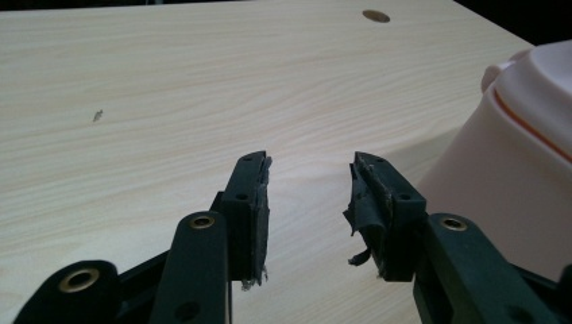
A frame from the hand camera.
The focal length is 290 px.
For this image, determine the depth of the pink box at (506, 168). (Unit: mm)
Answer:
130 mm
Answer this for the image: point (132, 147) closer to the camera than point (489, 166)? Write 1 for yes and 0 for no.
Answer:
0
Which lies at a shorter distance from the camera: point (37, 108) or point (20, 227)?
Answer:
Point (20, 227)
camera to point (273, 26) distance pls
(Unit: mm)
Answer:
422 mm
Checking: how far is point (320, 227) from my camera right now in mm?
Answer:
221 mm
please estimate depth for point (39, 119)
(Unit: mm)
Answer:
246 mm
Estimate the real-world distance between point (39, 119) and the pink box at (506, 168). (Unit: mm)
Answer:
331 mm
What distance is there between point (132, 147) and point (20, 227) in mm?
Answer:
89 mm
